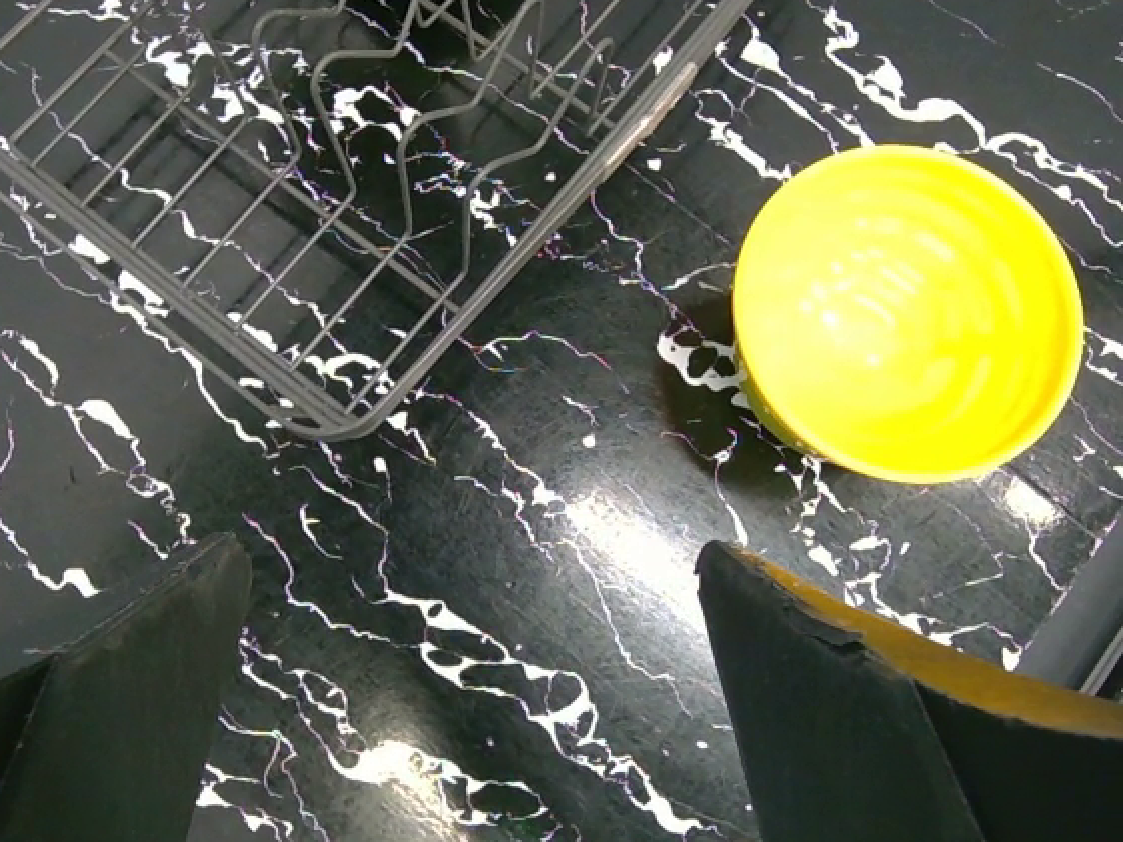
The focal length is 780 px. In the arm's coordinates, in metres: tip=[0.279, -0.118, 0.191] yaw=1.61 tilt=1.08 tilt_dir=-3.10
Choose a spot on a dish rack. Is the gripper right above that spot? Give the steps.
Dish rack: at (307, 165)
Going straight down, the gripper lands at: (479, 597)
Offset right in the image ≈ -0.083 m
Offset up in the image ≈ 0.196 m
Image right, in the arm's axes = (cos(yaw), sin(yaw)) = (cos(1.61), sin(1.61)) = (-0.039, 0.999)
Image up, in the arm's axes = (-sin(yaw), cos(yaw)) = (-0.999, -0.039)
Move = offset right × image right + offset up × image up = -0.083 × (-0.039, 0.999) + 0.196 × (-0.999, -0.039) = (-0.193, -0.091) m
Goal = tip + move = (0.279, -0.118) + (-0.193, -0.091) = (0.086, -0.209) m
Length of the move = √((-0.193)² + (-0.091)²) = 0.213 m
Lined up (within 0.02 m)? 0.213 ≥ 0.02, so no
